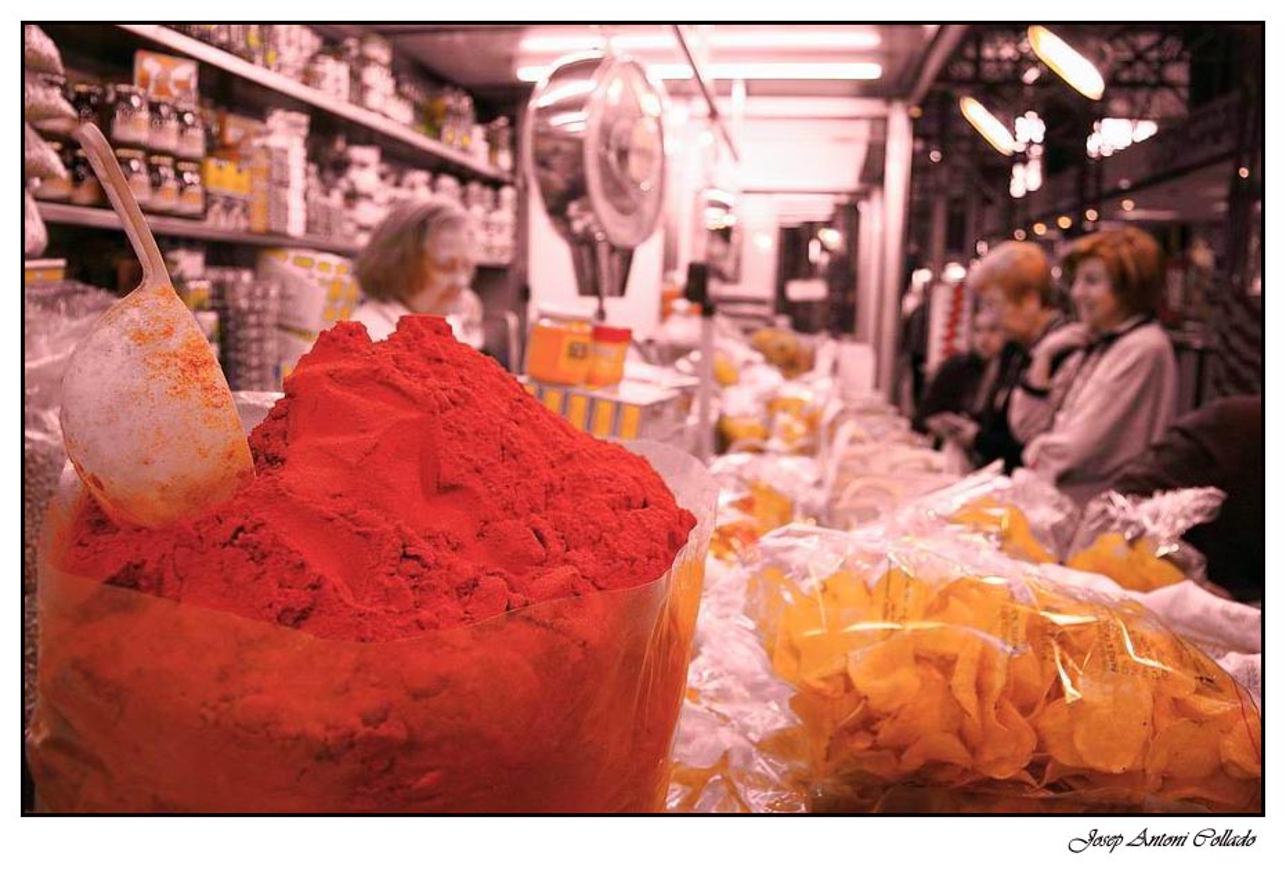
How far is the white plastic scoop at (148, 390) from me, looking through this camera? 33.7 inches
What is the distance between the camera and the transparent plastic packaging at (367, 703)? 31.7 inches
How far away does the pile of red powder at (404, 499) sit from the point where this was shot? 36.5 inches
